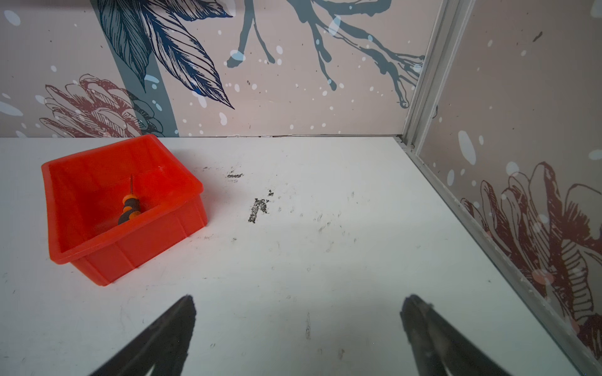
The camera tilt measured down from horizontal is 39°.
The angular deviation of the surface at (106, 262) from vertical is 6°.
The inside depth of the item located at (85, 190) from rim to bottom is 5.5 cm.
